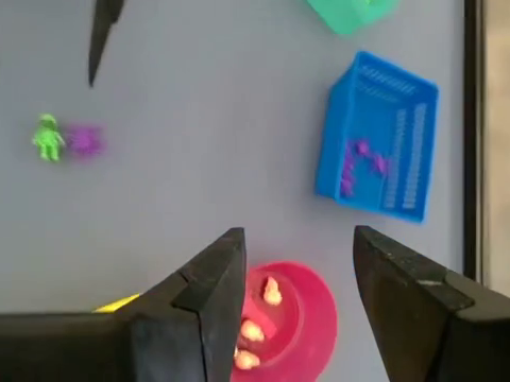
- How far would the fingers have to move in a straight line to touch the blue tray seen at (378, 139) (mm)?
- 324 mm
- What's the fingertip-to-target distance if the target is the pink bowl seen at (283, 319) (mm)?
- 253 mm
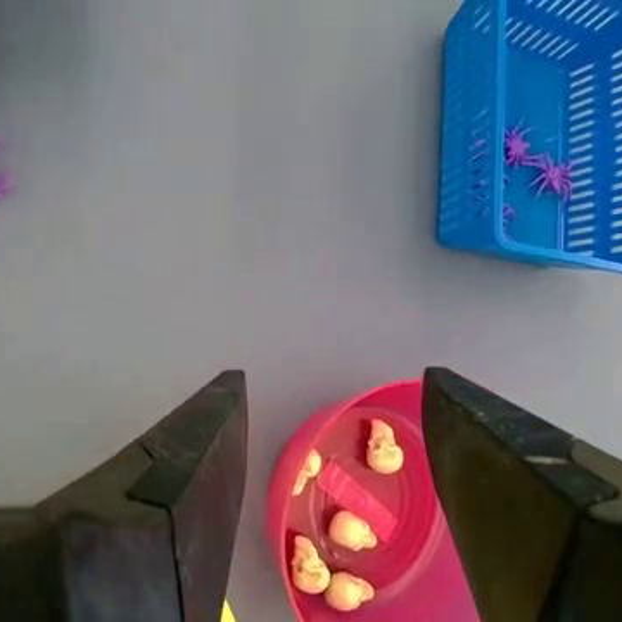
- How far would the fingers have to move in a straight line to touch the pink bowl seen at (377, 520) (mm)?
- 178 mm
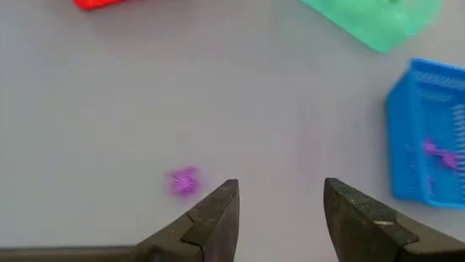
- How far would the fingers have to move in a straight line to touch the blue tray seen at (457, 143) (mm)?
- 313 mm
